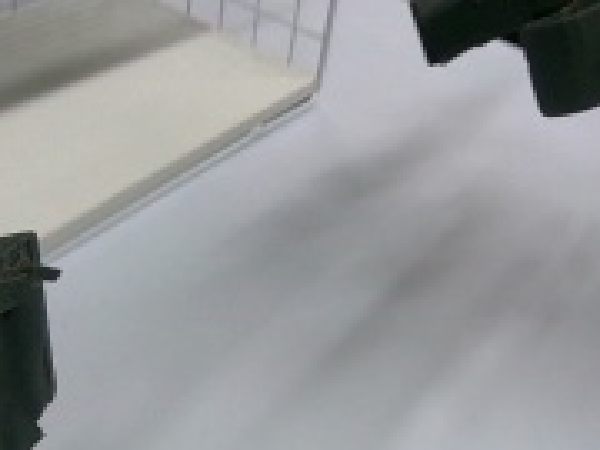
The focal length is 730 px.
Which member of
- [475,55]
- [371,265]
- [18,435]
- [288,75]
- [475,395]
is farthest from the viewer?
[475,55]

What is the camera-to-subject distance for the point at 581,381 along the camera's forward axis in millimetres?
282

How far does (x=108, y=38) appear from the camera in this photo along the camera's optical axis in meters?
0.404

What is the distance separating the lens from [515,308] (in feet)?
1.015

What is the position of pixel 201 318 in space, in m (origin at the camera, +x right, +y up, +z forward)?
(-0.037, -0.036, 0.277)

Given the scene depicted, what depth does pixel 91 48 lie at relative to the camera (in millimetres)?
392

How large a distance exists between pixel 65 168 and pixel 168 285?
0.233ft

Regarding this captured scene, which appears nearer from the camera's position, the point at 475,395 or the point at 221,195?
the point at 475,395

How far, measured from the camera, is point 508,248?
0.341m

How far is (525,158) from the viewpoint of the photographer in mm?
405

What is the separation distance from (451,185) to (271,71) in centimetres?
11.8

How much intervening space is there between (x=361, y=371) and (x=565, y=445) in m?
0.078

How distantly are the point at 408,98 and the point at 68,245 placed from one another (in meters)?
0.230

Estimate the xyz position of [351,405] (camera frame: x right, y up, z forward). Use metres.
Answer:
(0.019, -0.064, 0.257)

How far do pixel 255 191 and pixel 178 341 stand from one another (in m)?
0.098

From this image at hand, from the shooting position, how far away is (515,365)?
28.4 centimetres

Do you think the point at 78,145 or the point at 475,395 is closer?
the point at 475,395

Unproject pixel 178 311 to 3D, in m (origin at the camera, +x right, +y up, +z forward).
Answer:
(-0.046, -0.033, 0.279)

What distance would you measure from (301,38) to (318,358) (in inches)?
9.88

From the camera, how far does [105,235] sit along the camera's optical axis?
30.4cm

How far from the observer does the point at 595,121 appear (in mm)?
454

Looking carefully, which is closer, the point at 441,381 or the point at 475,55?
the point at 441,381

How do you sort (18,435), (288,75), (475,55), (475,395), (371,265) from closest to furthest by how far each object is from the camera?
(18,435)
(475,395)
(371,265)
(288,75)
(475,55)
